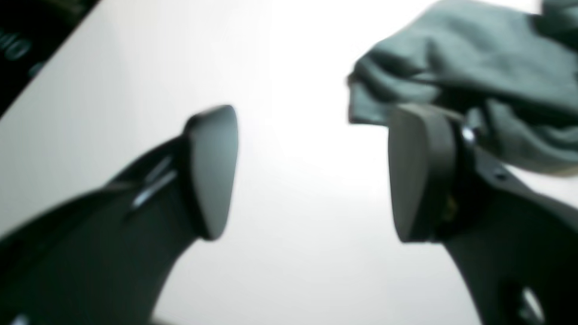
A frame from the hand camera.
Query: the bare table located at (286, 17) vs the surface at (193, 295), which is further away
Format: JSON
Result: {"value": "bare table located at (286, 17)"}
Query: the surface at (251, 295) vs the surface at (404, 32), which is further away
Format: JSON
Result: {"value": "surface at (404, 32)"}
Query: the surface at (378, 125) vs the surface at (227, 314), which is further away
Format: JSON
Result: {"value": "surface at (378, 125)"}
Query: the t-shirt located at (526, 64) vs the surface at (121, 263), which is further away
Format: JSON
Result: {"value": "t-shirt located at (526, 64)"}
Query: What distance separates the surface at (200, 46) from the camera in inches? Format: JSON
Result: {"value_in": 11.3}
